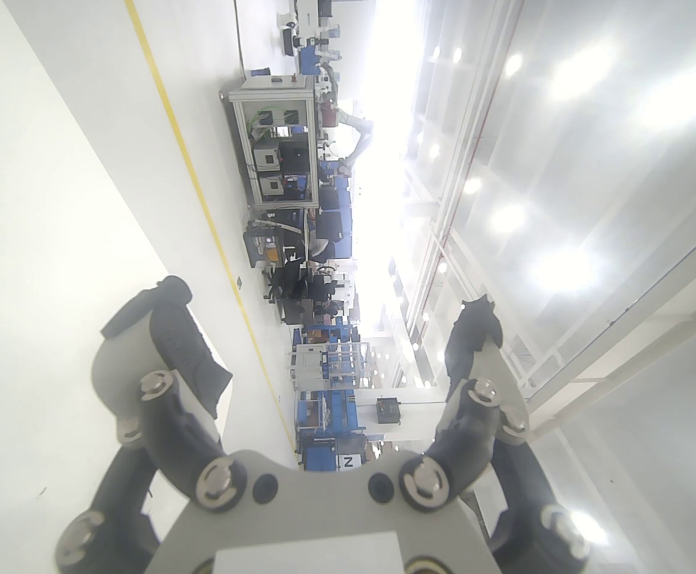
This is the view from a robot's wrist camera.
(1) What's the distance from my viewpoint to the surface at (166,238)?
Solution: 1.7m
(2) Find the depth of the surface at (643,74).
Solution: 2.9m
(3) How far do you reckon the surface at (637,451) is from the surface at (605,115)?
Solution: 4.3m
